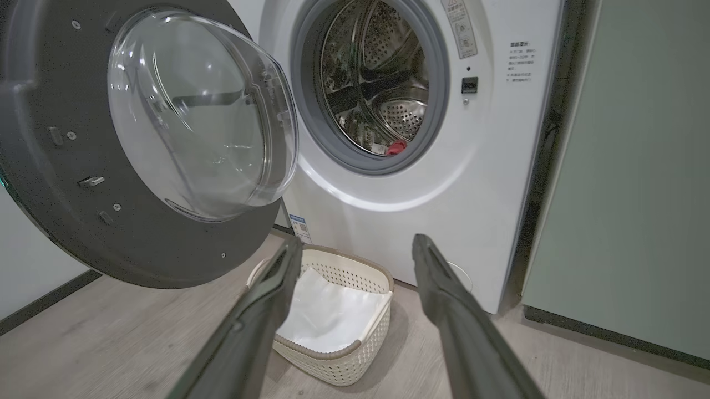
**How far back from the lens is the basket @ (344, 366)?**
43.3 centimetres.

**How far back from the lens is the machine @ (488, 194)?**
45.3 centimetres.

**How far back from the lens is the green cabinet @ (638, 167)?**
33.0 centimetres.

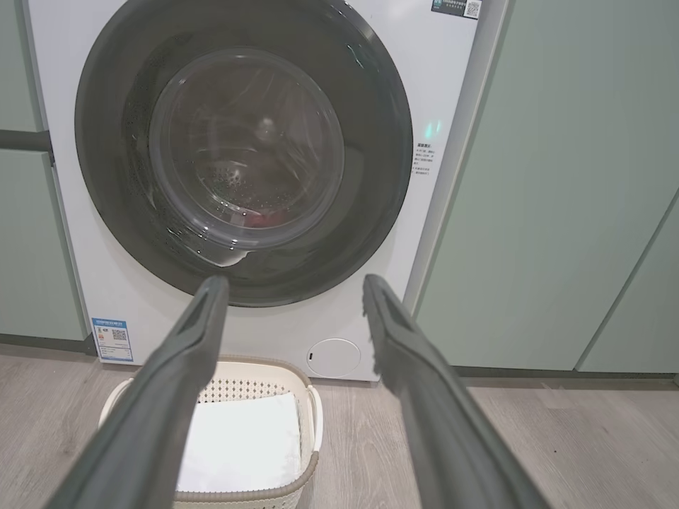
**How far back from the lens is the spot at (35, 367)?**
70.4 centimetres.

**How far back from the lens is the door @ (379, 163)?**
52.1 centimetres.

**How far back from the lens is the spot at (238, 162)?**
55.5 centimetres.

